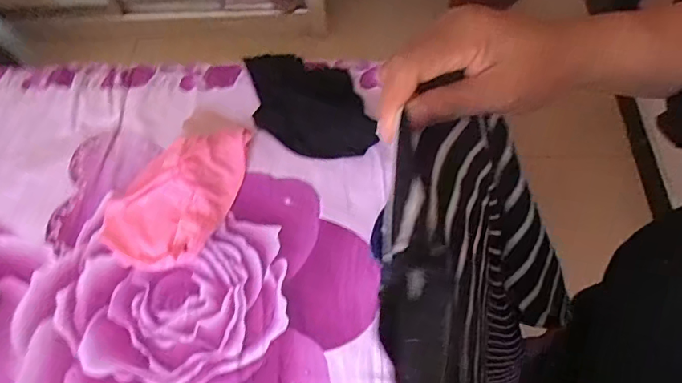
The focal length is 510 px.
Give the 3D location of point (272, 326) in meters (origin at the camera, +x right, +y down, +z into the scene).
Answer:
(-0.121, 0.238, 0.893)

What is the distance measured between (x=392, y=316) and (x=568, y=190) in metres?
0.494

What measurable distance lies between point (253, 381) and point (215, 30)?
1232 millimetres

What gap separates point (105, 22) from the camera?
174.6cm

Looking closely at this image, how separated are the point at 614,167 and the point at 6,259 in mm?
1063

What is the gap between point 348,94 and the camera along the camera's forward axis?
109.7 cm

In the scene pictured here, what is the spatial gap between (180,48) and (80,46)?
41.9 cm

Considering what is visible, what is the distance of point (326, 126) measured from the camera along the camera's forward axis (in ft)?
3.523

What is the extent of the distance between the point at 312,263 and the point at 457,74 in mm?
664

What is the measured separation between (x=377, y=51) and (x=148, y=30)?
2.631 ft

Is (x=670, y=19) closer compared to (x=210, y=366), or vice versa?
(x=670, y=19)

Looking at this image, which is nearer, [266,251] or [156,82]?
[266,251]

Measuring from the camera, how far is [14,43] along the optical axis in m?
1.496

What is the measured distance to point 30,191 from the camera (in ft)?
3.448

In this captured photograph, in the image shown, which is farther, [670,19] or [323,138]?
[323,138]

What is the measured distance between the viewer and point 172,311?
92.2 centimetres

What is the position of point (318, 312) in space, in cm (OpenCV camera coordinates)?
(-4.0, 21.4, 89.7)

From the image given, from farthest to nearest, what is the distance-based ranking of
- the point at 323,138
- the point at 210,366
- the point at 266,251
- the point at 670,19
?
1. the point at 323,138
2. the point at 266,251
3. the point at 210,366
4. the point at 670,19

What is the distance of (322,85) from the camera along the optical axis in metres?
1.111

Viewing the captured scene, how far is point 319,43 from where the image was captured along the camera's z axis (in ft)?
5.656

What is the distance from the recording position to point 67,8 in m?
1.704

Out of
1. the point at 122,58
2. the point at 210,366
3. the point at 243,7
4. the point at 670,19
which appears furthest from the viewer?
the point at 122,58

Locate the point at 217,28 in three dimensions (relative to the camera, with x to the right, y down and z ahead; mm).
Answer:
(-409, -542, 1684)
